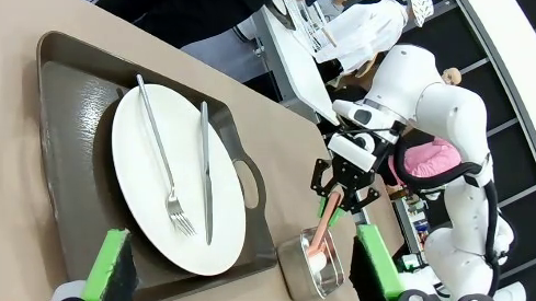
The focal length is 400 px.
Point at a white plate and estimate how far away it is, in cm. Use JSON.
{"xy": [140, 170], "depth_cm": 43.4}
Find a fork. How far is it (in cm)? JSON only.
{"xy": [177, 215], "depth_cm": 45.6}
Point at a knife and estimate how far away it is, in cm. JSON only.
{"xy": [203, 107], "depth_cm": 59.3}
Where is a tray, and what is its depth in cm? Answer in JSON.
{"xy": [83, 82], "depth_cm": 42.6}
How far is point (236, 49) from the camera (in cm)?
326.2
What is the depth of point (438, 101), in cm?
60.7
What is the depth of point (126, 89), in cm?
49.1
